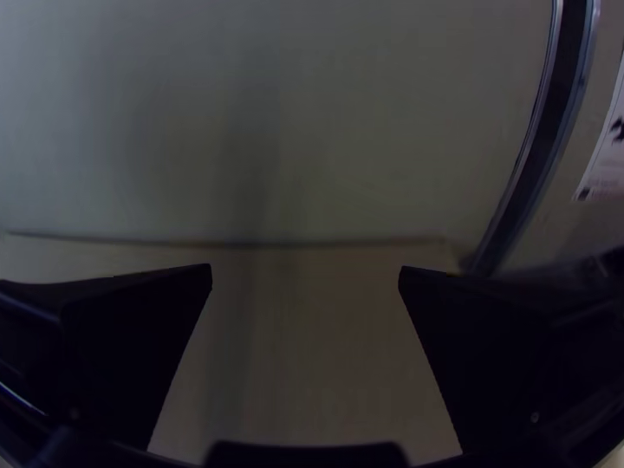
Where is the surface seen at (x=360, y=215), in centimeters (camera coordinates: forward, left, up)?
(51.3, -8.3, 3.2)

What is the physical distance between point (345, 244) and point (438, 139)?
9.69 inches

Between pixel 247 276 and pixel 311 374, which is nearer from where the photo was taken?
pixel 311 374

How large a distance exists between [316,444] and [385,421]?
91 mm

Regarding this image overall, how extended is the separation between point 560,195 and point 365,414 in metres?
0.567

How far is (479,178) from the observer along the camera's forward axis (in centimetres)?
45.9

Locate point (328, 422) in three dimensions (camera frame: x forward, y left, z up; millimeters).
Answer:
(328, -21, -245)

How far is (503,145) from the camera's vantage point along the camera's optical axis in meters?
0.409

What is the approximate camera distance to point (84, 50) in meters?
0.278

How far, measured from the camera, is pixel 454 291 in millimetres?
73

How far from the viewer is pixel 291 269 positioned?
50.0 cm

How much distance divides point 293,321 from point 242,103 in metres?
0.320

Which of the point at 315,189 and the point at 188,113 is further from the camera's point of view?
the point at 315,189

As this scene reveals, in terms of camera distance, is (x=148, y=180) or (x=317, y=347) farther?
(x=148, y=180)

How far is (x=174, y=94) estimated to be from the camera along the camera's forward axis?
13.73 inches

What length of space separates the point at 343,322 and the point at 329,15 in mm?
420

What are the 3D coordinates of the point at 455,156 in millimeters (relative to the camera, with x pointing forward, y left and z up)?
(427, -231, 119)

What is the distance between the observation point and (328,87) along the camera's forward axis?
35.2 cm

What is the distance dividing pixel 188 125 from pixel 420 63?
0.336 m

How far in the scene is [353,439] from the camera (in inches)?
12.21

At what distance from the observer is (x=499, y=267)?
2.054 feet
